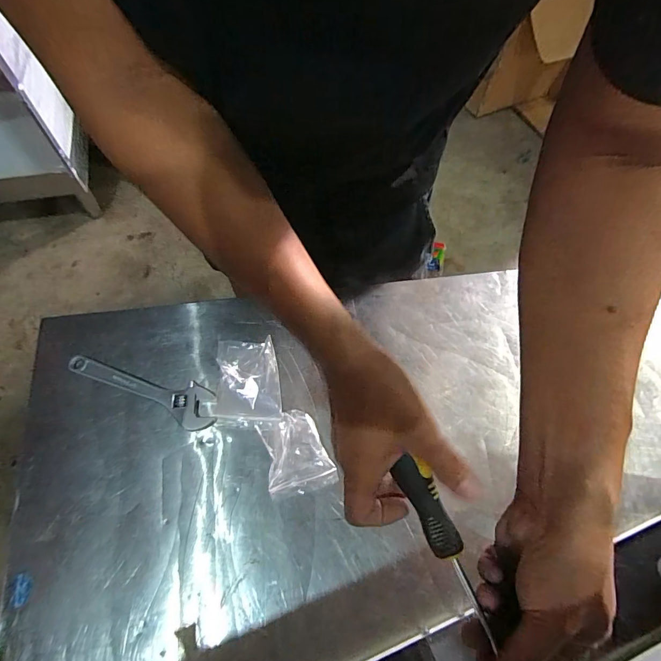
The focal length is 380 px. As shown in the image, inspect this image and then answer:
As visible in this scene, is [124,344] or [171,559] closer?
[171,559]

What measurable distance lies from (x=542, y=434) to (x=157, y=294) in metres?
1.360

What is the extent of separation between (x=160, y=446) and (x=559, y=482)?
0.380 m

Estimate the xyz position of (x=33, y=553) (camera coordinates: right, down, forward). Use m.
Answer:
(-0.305, 0.230, 0.351)

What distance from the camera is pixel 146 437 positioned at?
41.3 centimetres

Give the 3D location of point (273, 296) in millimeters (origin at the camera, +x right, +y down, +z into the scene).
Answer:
(-42, -22, 272)

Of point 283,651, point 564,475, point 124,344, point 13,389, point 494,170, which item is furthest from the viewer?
point 494,170

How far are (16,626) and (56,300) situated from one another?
1.253m

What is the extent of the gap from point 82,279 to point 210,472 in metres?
1.283

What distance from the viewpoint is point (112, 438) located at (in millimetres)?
408

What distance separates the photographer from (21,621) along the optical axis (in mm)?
327

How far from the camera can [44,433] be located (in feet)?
1.320

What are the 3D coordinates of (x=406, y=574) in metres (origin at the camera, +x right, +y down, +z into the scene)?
(0.078, 0.256, 0.380)

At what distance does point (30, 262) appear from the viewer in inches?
53.58

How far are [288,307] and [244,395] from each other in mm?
204

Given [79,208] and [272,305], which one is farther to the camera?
[79,208]

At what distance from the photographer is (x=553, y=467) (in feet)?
0.848

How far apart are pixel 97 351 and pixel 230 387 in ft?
0.587

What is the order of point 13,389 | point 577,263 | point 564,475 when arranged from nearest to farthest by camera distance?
point 564,475 → point 577,263 → point 13,389

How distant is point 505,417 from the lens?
1.527 ft

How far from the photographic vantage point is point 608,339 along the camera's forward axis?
260 mm

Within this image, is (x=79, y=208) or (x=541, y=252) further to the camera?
(x=79, y=208)

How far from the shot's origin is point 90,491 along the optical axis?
385 mm
